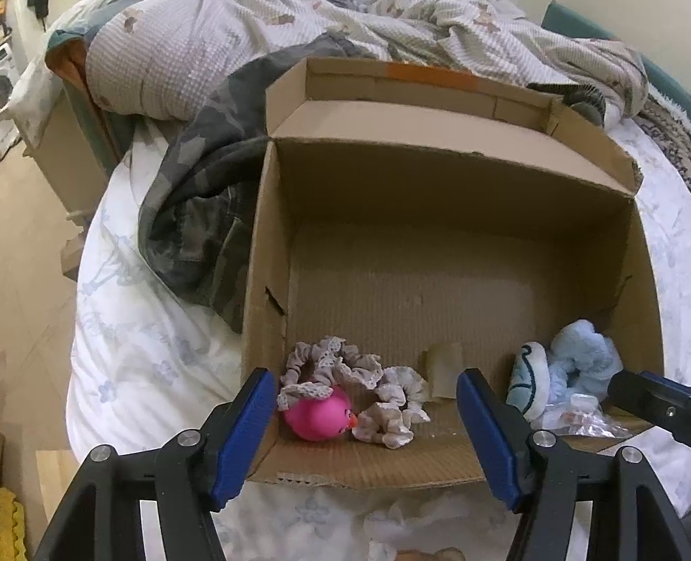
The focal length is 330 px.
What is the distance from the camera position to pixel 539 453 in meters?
0.062

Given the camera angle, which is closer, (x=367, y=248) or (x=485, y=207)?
(x=485, y=207)

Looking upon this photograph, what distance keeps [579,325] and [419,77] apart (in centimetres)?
29.0

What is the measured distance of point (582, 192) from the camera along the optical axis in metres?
0.193

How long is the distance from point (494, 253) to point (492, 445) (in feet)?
0.763

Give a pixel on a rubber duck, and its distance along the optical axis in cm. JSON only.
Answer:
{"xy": [319, 419], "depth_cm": 19.3}

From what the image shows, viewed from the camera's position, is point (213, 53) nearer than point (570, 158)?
No

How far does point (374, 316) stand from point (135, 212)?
0.951ft

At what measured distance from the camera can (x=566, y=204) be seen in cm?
21.3

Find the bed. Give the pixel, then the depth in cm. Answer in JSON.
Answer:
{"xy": [157, 328], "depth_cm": 24.2}

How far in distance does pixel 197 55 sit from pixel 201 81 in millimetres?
40

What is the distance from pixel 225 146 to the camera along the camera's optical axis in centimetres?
27.9

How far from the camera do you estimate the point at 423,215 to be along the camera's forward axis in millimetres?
256

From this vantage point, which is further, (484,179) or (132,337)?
(132,337)

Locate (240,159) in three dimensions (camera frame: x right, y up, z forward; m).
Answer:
(-0.096, 0.109, 0.272)

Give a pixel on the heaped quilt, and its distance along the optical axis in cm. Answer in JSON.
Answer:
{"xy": [242, 19], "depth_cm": 37.0}

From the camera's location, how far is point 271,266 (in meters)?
0.193

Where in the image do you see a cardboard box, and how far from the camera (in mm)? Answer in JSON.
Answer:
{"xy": [642, 264], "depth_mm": 179}

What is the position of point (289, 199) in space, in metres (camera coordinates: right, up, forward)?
(-0.042, 0.060, 0.236)

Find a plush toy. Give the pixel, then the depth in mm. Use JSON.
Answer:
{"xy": [578, 355], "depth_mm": 204}

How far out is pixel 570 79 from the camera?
544mm

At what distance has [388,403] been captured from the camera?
20.9 cm
